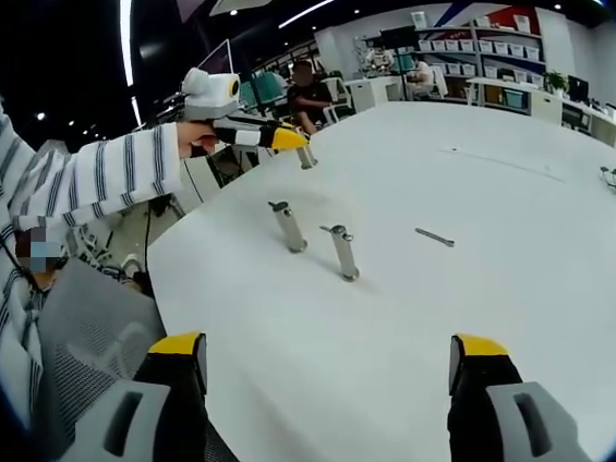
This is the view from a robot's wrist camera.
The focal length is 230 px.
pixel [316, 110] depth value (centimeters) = 215
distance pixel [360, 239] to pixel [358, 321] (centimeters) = 11
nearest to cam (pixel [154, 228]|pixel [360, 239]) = pixel [360, 239]
